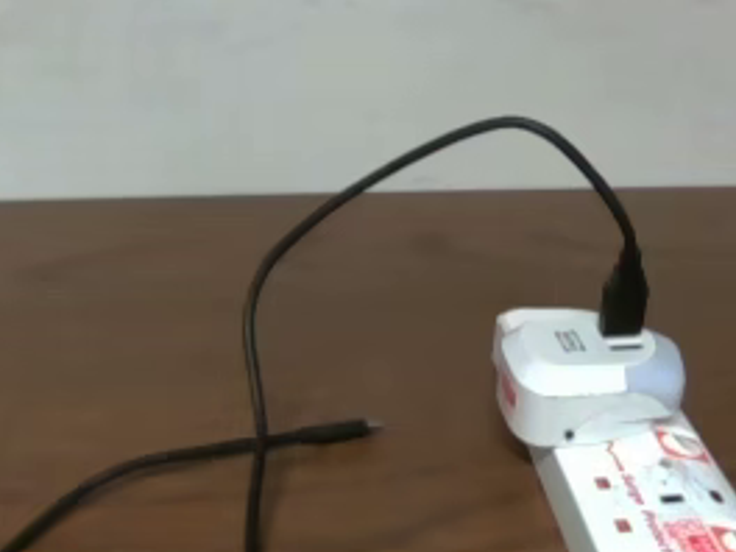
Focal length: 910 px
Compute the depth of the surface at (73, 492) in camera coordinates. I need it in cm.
The camera is 35.5 centimetres from the surface at (73, 492).
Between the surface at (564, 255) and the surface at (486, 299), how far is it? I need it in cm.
Around 7.9 centimetres.
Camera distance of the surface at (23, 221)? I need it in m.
It's 0.584 metres away.
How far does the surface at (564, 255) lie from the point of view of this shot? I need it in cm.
55.2 centimetres or so.
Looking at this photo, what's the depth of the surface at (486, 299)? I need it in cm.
About 50.2 centimetres from the camera.
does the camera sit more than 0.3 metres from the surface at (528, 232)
yes
